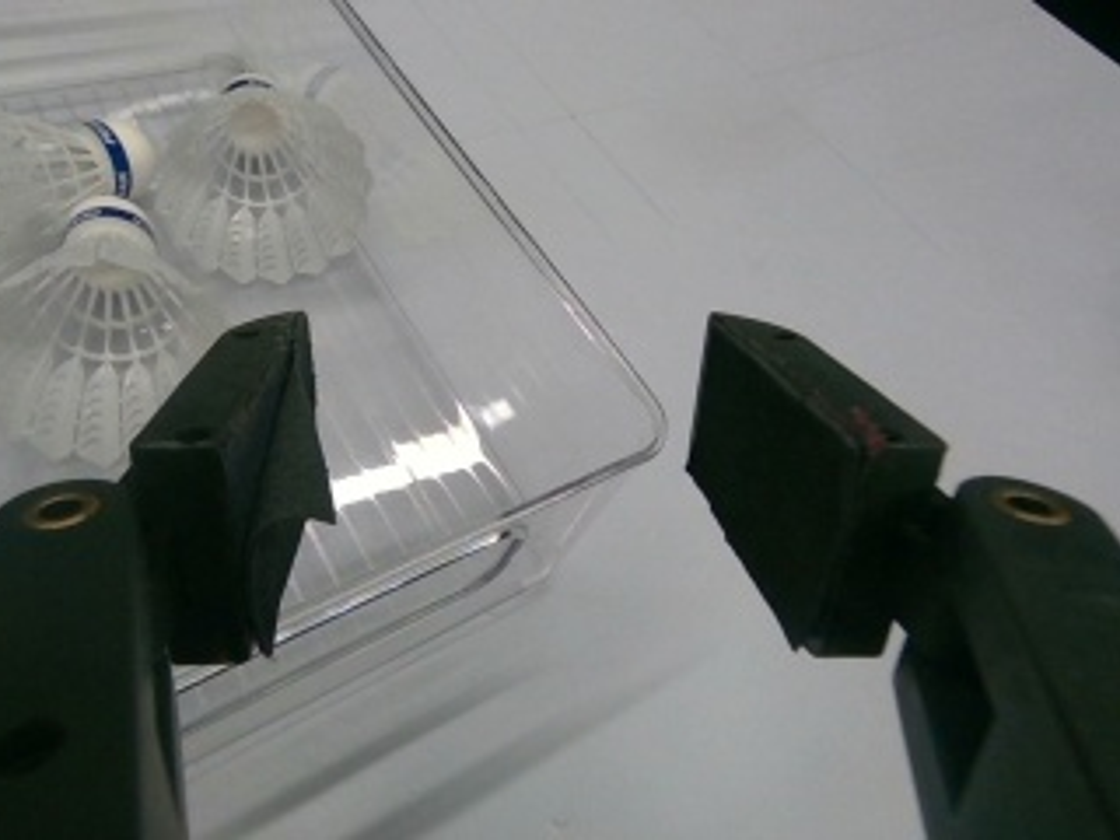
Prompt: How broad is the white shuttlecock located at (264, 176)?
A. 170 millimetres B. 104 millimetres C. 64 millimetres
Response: C

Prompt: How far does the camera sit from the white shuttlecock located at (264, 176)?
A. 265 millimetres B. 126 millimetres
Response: A

